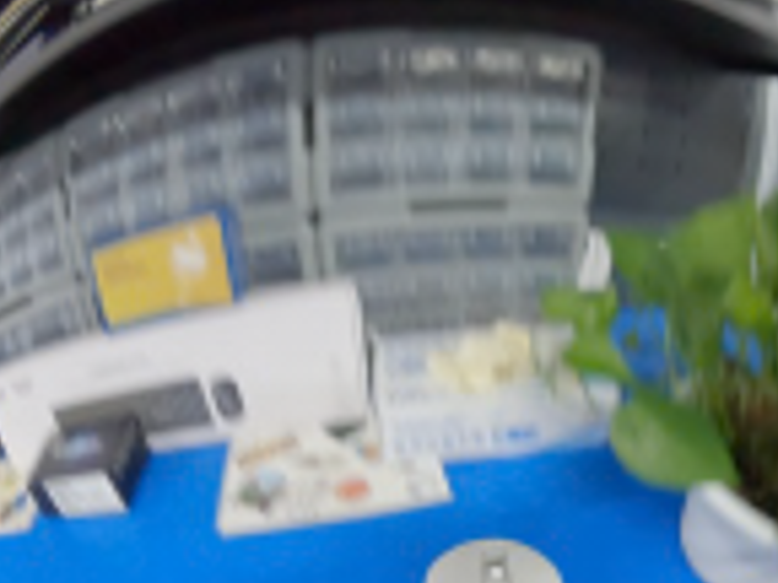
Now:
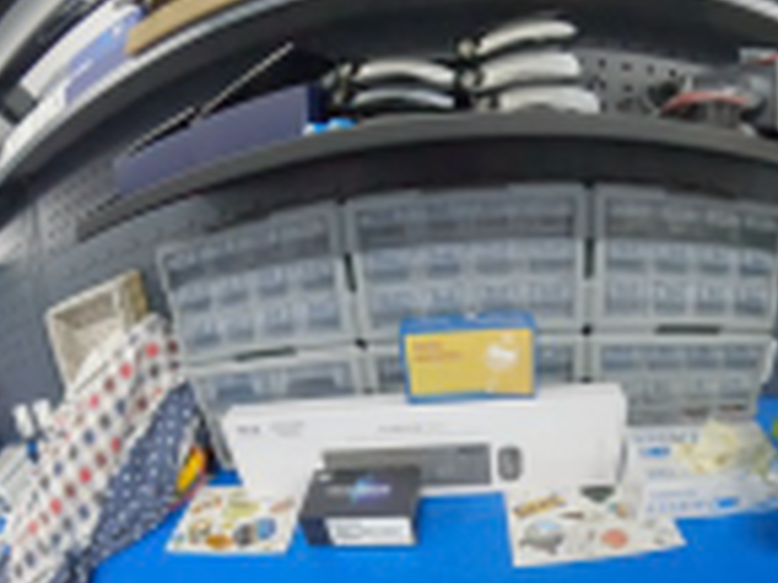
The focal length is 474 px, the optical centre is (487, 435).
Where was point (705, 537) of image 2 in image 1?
[488, 484]
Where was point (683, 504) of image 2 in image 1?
[447, 438]
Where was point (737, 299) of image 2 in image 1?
[529, 163]
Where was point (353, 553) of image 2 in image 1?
[76, 524]
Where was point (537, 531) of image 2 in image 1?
[256, 485]
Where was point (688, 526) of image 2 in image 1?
[460, 470]
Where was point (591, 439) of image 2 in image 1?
[322, 358]
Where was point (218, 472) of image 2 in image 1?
out of view
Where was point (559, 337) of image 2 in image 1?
[279, 232]
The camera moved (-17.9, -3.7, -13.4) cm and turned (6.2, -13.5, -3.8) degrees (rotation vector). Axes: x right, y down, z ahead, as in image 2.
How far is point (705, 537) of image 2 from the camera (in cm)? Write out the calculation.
Same point in image 1: (488, 484)
Lens distortion: too large to triangulate
Depth by eye ≈ 53.1 cm
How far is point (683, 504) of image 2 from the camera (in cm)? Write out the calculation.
Same point in image 1: (447, 438)
Lens distortion: too large to triangulate
Depth by eye ≈ 54.7 cm
